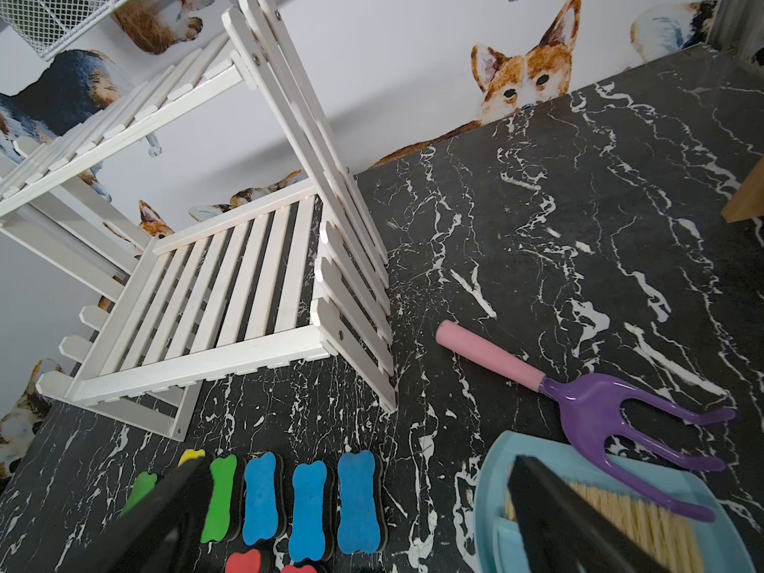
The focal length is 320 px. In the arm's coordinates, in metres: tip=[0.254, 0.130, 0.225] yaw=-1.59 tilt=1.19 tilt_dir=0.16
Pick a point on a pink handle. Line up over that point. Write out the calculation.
Pink handle: pixel (492, 357)
Going straight down, the gripper lands at: (478, 535)
Error right in the picture ≈ 0.040 m
Error up in the picture ≈ 0.125 m
Picture right, in the arm's axes = (cos(yaw), sin(yaw)) = (cos(-1.59), sin(-1.59)) = (-0.019, -1.000)
Picture up, in the arm's axes = (-sin(yaw), cos(yaw)) = (1.000, -0.019)
Move = error right × picture right + error up × picture up = 0.040 × (-0.019, -1.000) + 0.125 × (1.000, -0.019) = (0.124, -0.042) m
New position = tip + move = (0.254, 0.130) + (0.124, -0.042) = (0.378, 0.088) m
Length of the move = √(0.124² + (-0.042)²) = 0.131 m
Lined up to begin with (within 0.02 m)? 0.131 ≥ 0.02, so no
